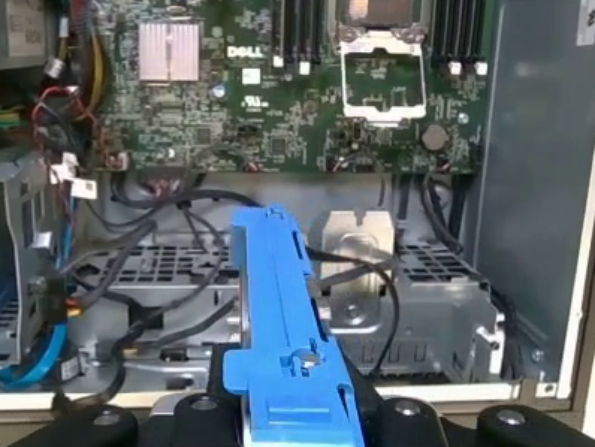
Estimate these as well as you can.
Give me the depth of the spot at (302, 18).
0.443 metres
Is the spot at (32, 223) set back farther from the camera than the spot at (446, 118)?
no
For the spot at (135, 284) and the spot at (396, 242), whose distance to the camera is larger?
the spot at (396, 242)
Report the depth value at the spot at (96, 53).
0.362 metres
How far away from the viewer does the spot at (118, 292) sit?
0.401 metres
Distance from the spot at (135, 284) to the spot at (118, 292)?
0.013 metres
